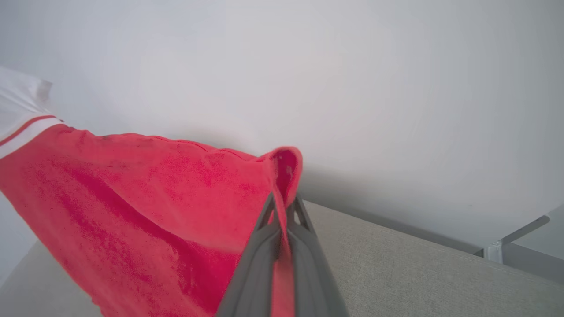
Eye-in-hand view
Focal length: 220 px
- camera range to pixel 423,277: 12.6 in
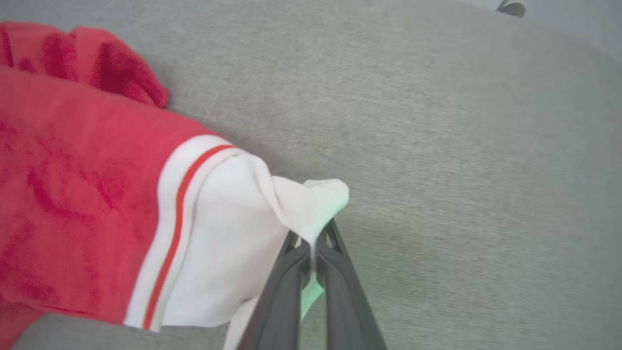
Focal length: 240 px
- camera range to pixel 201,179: 4.2 in
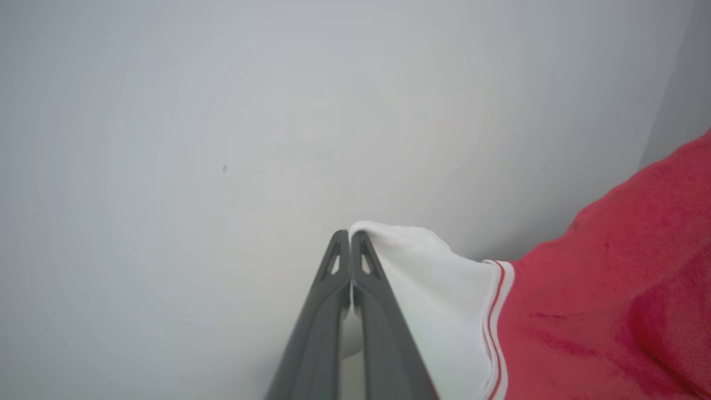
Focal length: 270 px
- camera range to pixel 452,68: 12.4 in
